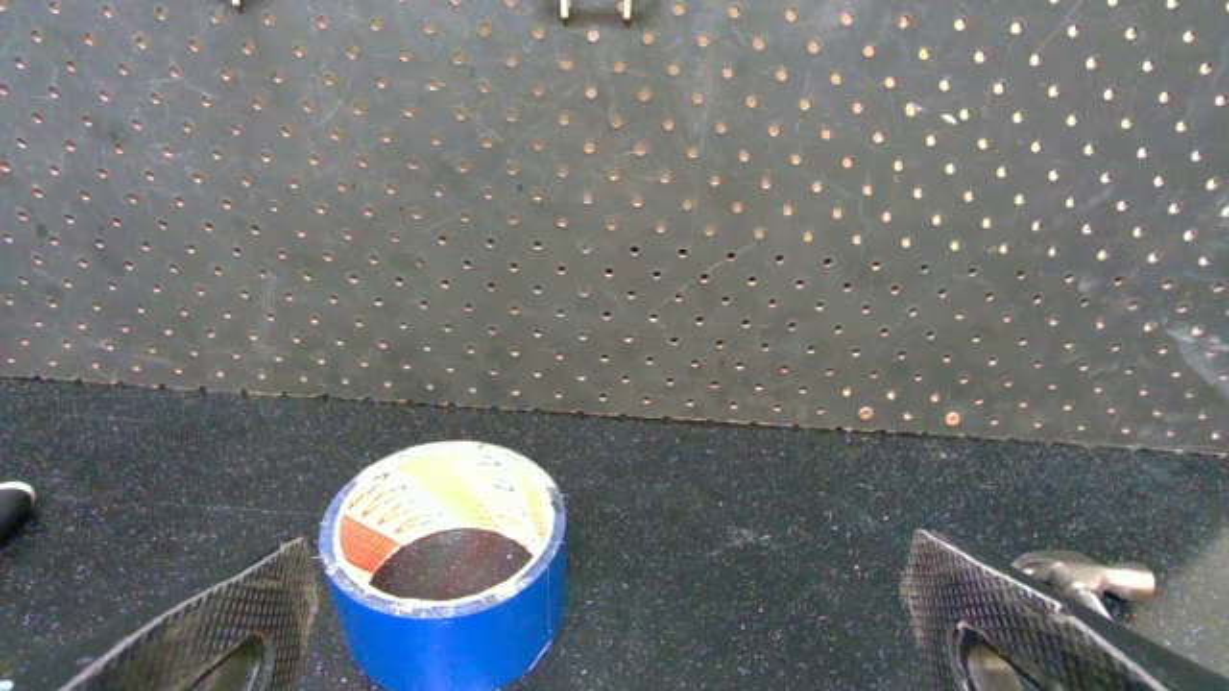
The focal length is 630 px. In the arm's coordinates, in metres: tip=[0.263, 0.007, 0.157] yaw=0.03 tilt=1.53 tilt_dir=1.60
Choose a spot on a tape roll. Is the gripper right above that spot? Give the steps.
Tape roll: pixel (446, 567)
Spot straight below the gripper: below the picture
Offset right in the picture ≈ -0.068 m
Offset up in the picture ≈ 0.120 m
Picture right, in the arm's axes = (cos(yaw), sin(yaw)) = (cos(0.03), sin(0.03)) = (1.000, 0.030)
Picture up, in the arm's axes = (-sin(yaw), cos(yaw)) = (-0.030, 1.000)
Move = offset right * picture right + offset up * picture up = -0.068 * (1.000, 0.030) + 0.120 * (-0.030, 1.000) = (-0.072, 0.118) m
Target = tip + move = (0.263, 0.007) + (-0.072, 0.118) = (0.191, 0.125) m
Length of the move = sqrt((-0.072)^2 + 0.118^2) = 0.138 m
Lined up (within 0.02 m)? 0.138 >= 0.02, so no
